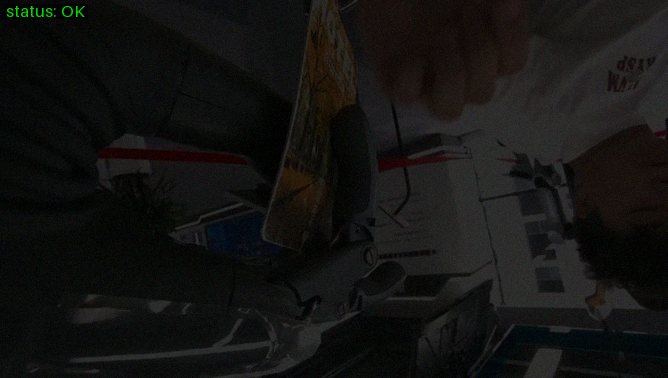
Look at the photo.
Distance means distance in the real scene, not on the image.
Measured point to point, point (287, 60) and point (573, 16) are 89.4 centimeters apart.
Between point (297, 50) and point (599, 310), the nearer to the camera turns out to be point (297, 50).
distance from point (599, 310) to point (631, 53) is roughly 136.2 centimeters
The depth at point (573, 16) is 54.2 centimeters.
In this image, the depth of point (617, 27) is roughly 51.6 centimeters.
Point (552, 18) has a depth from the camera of 56.4 centimeters.
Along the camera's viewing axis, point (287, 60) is 122.0 centimeters out.
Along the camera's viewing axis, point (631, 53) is 53.1 centimeters out.
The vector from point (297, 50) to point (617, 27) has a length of 95.5 centimeters.
